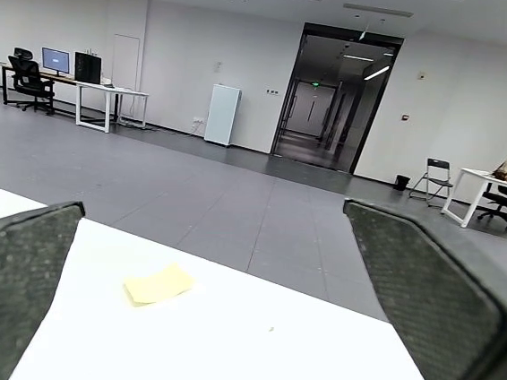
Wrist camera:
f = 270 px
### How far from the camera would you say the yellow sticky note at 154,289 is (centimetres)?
About 36.6 centimetres.

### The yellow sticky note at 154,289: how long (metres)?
About 0.090 metres.

